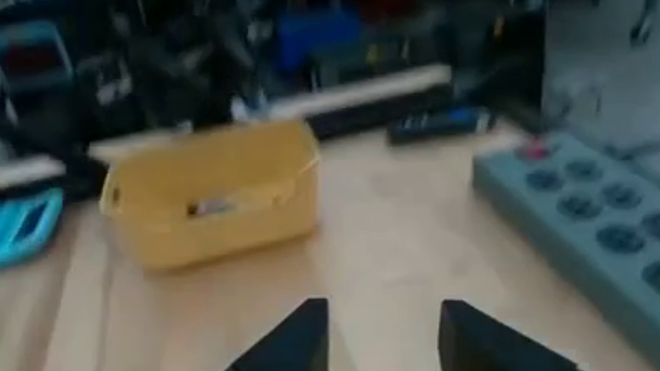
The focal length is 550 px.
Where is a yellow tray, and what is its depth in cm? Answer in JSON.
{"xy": [208, 186], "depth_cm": 60.4}
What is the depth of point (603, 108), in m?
2.520
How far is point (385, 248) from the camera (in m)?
0.504
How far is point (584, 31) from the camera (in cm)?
344.8
